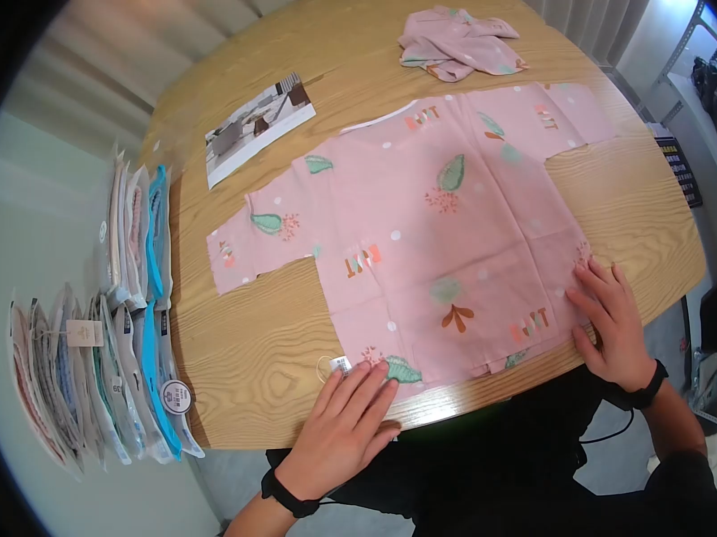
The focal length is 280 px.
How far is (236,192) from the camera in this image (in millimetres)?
422

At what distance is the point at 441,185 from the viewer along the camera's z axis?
12.44 inches

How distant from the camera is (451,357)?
28.0cm

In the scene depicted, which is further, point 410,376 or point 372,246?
point 372,246

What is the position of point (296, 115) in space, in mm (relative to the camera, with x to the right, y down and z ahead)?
(-111, -262, 413)

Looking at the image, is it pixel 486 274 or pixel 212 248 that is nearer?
pixel 486 274

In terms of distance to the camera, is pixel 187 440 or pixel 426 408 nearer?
pixel 426 408

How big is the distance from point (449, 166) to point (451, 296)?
161 mm

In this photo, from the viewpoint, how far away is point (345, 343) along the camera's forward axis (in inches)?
12.67

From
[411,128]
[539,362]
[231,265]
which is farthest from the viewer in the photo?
[231,265]

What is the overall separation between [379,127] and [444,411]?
382 mm

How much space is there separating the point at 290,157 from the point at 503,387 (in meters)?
0.431

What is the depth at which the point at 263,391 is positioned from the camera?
1.142 ft

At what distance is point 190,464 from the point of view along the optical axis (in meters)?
1.201

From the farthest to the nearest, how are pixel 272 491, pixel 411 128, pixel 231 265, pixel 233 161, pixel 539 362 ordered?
pixel 233 161 → pixel 231 265 → pixel 411 128 → pixel 539 362 → pixel 272 491

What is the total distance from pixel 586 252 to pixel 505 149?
16.6cm

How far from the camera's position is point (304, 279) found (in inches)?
13.81

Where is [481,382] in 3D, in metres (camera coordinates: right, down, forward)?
(0.135, 0.128, 0.266)

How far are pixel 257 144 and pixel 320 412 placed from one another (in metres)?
0.425

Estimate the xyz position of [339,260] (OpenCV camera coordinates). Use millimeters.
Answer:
(-23, -10, 337)

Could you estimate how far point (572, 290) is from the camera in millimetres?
246

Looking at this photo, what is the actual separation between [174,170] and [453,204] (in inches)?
23.90

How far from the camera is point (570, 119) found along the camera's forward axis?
0.885 ft
